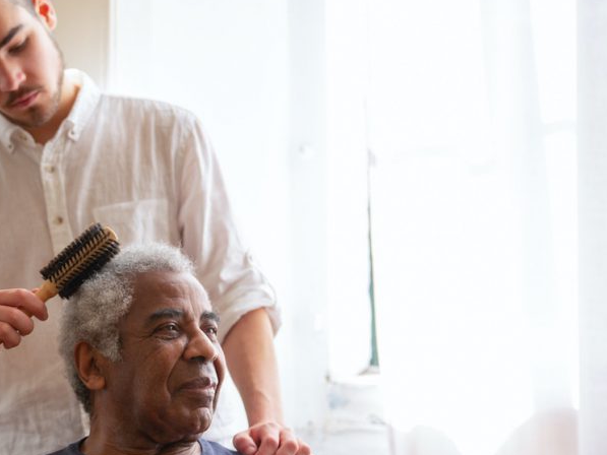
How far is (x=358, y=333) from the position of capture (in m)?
2.28

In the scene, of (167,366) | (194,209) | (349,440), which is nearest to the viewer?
(167,366)

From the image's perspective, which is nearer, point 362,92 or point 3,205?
point 3,205

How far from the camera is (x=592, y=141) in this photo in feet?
5.32

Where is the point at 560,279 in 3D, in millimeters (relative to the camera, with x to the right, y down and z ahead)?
(467, 97, 1688)

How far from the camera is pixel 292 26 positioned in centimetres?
237

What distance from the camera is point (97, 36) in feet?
6.43

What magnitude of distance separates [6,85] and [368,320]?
3.85 feet

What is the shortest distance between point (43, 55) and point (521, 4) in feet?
2.88

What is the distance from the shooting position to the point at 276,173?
2285 millimetres

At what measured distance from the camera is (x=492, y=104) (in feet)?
5.73

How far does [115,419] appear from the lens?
1.31 meters

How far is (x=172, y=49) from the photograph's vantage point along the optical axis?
2.09m

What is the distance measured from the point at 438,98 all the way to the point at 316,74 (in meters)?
0.61

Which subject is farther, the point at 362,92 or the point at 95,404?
the point at 362,92

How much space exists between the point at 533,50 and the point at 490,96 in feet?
0.36

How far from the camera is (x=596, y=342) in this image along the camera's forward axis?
5.28 ft

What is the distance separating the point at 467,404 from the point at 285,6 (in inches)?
45.9

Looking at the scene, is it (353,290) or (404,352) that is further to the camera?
(353,290)

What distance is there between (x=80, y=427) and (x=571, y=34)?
1131 mm

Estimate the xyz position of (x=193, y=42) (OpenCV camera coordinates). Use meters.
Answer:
(-0.26, -0.44, 2.16)

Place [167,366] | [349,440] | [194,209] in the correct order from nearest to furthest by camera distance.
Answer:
[167,366] < [194,209] < [349,440]

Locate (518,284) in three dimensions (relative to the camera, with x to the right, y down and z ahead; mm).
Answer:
(395, 107, 1704)
